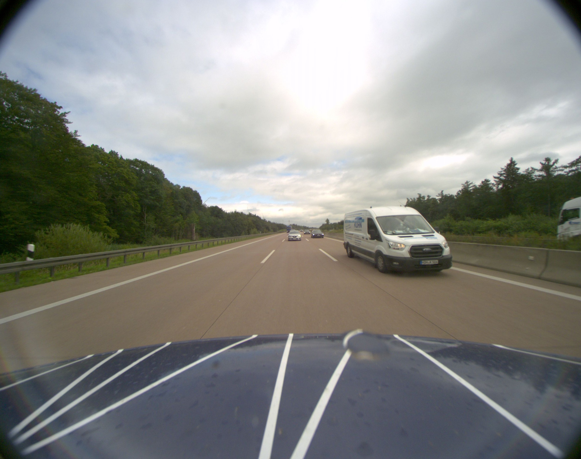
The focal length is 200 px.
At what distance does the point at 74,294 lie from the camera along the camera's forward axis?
19.4 ft

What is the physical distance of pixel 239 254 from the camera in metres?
14.4

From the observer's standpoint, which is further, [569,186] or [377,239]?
[569,186]

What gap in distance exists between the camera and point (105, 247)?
1700cm

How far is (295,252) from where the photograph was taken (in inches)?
576

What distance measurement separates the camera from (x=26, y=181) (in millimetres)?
22487

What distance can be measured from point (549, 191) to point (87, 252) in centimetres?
11467

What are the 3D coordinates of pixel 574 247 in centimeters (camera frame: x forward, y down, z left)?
(595, 46, -824)

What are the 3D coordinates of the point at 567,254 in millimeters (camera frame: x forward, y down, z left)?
(5840, 636, -7886)

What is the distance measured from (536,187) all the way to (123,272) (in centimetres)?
10964

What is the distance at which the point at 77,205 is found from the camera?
25.8m

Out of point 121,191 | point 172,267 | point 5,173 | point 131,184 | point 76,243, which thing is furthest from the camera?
point 131,184

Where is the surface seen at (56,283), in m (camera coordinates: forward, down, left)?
(7.18, 1.83, 8.27)

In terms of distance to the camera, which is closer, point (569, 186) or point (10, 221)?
point (10, 221)

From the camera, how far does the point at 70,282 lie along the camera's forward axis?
737 cm

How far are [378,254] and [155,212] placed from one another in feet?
238

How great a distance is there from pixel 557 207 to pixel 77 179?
100977mm

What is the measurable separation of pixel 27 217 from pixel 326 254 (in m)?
30.7

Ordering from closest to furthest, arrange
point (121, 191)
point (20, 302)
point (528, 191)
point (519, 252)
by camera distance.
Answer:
point (20, 302) → point (519, 252) → point (121, 191) → point (528, 191)

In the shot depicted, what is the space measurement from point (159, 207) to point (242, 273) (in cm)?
6950

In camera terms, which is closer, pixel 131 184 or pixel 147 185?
pixel 131 184

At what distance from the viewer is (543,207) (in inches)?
2708

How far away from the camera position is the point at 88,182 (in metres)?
24.5
